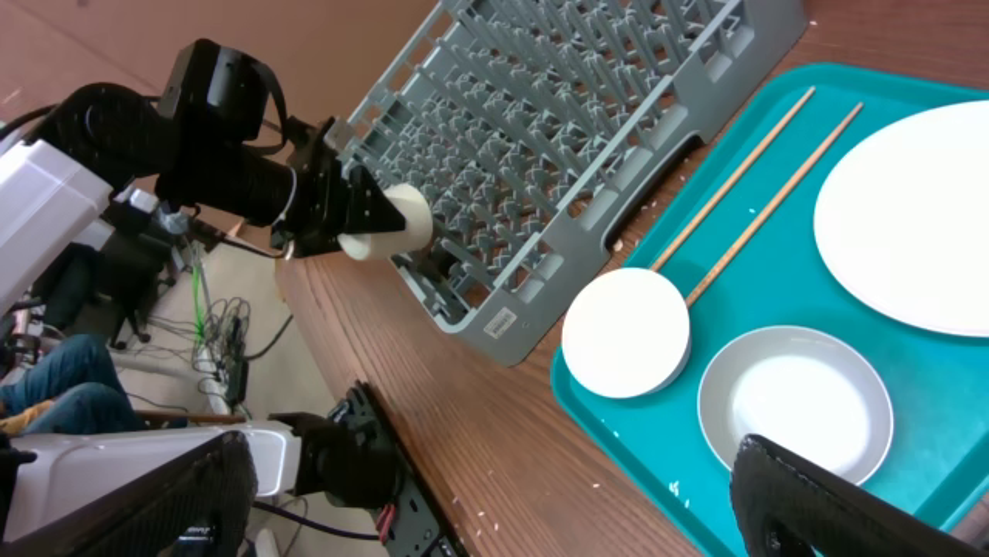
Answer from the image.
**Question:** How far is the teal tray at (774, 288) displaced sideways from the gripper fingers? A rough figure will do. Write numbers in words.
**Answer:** Right by twenty-five centimetres.

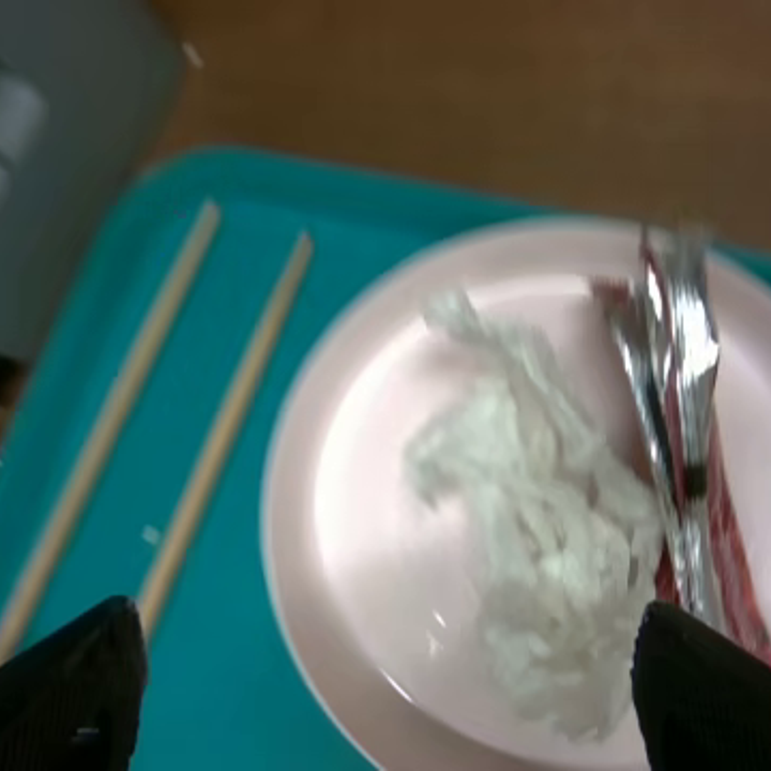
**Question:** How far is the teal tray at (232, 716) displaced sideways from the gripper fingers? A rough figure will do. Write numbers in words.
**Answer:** Left by five centimetres.

